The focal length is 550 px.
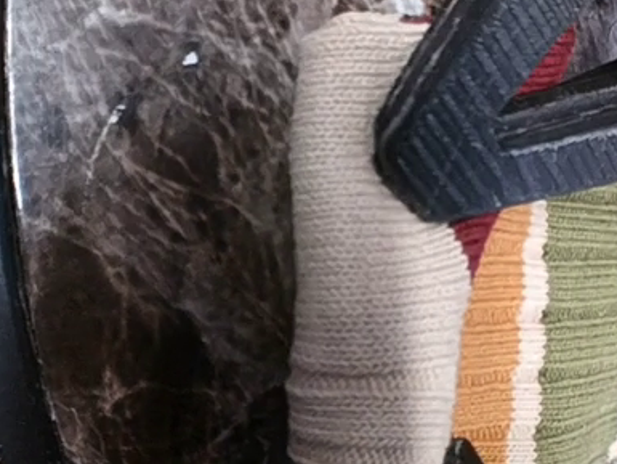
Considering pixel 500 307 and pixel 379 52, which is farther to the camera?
pixel 500 307

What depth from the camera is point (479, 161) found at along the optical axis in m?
0.070

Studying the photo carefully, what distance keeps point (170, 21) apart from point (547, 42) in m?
0.053

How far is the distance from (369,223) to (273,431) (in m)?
0.032

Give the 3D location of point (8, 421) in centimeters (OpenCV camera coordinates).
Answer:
(-4.7, 2.9, 7.4)

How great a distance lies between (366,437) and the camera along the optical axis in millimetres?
67

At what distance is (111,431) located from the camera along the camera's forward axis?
0.266 feet

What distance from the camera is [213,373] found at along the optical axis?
0.284 ft

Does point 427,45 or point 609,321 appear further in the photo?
point 609,321

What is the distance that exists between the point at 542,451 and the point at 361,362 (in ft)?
0.200

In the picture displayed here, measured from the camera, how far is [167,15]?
76 mm

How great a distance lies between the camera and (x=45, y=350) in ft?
0.248

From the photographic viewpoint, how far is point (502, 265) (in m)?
0.095

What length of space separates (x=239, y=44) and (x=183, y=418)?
0.197 ft

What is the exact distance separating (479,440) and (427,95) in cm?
6.6

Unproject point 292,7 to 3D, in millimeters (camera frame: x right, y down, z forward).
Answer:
(-3, -36, 83)

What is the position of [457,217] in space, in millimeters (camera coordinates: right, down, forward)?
(21, -2, 76)

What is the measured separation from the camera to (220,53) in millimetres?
80

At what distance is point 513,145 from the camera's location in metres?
0.072

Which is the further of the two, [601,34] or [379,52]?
[601,34]

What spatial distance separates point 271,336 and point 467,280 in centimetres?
3.4
